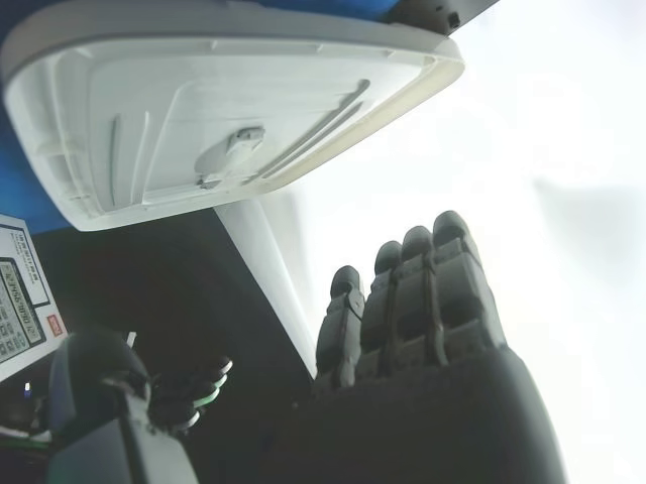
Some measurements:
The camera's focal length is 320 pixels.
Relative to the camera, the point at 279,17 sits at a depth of 0.128m.
